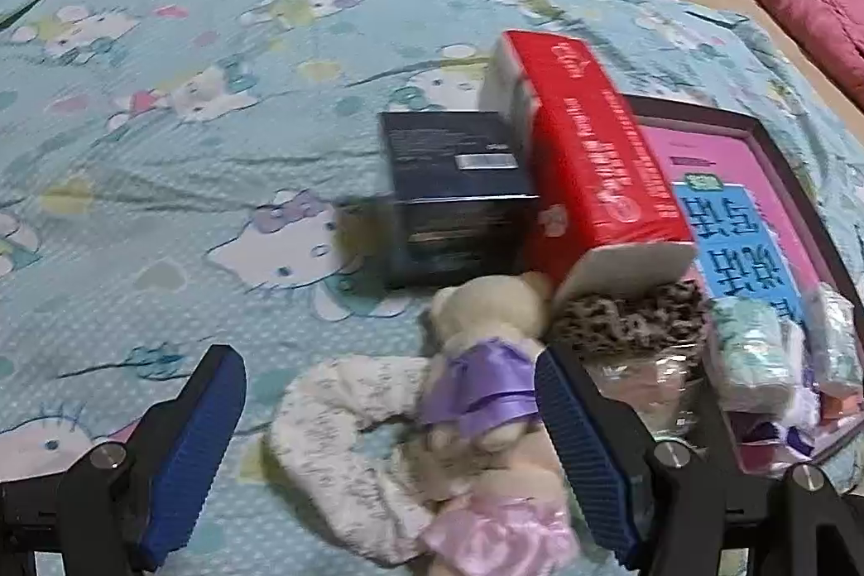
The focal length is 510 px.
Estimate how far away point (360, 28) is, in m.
0.428
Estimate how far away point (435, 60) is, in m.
0.416
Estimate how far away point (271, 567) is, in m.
0.178
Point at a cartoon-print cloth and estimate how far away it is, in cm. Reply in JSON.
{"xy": [74, 173], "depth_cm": 28.4}
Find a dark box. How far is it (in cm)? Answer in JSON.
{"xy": [465, 199], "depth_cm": 24.6}
